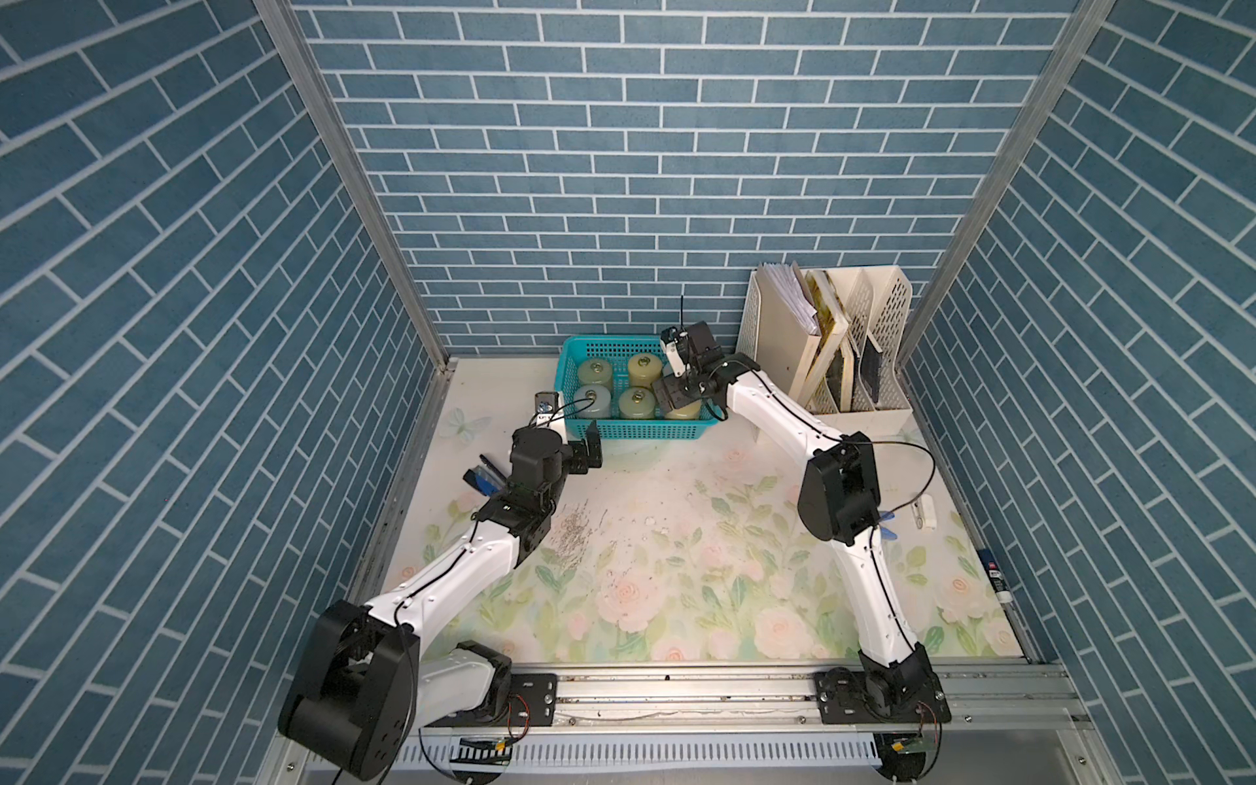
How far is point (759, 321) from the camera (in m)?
1.003
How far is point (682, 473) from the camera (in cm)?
102.4
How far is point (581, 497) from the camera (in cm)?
98.1
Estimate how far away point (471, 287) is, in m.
1.107
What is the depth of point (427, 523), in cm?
95.2
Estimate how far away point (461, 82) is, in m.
0.795
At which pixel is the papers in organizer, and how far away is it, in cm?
(786, 280), 96.3 cm
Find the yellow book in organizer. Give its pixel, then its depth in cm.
(826, 323), 94.4 cm
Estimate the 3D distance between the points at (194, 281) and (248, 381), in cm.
14.3
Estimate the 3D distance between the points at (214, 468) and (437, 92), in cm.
66.4
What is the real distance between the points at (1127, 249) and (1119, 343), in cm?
12.9
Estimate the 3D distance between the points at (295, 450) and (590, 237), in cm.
65.6
